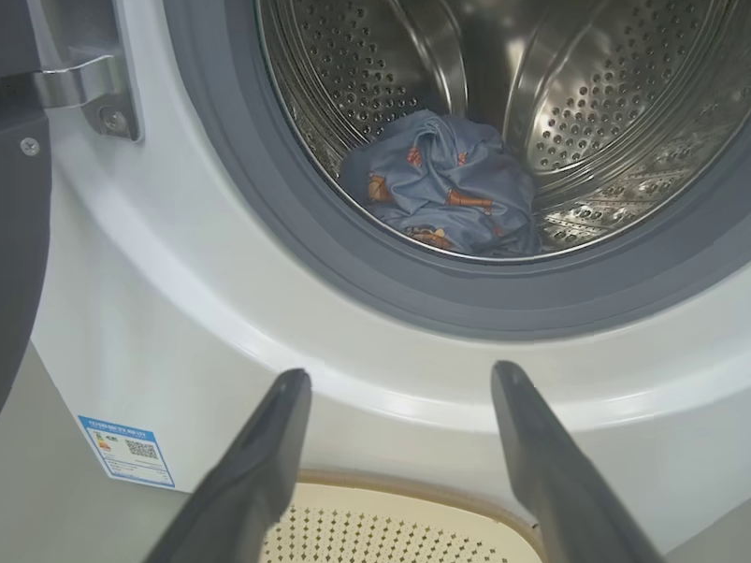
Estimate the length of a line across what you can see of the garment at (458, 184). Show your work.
Physical span ≈ 16.8 cm
Edge pixels: (345, 159), (530, 200)
Span in pixels = √((530 − 345)² + (200 − 159)²) = 189 px
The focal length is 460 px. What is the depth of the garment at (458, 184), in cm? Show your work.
Distance = focal length × physical span ÷ span in pixels = 460 × 16.8 ÷ 189 = 40.9 cm
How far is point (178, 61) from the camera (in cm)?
20.7
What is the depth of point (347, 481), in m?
0.378
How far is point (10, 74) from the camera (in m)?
0.164
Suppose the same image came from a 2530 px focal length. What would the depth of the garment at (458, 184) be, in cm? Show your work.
Distance = focal length × physical span ÷ span in pixels = 2530 × 16.8 ÷ 189 = 224.9 cm
